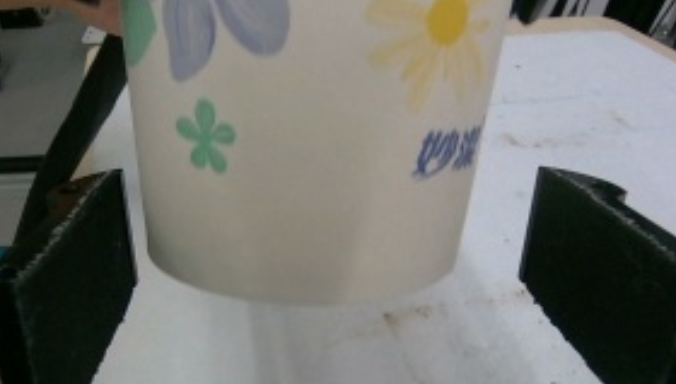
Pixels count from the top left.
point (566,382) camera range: 22 cm.
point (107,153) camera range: 33 cm.
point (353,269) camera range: 8 cm.
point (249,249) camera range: 8 cm.
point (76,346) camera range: 8 cm.
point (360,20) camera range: 7 cm.
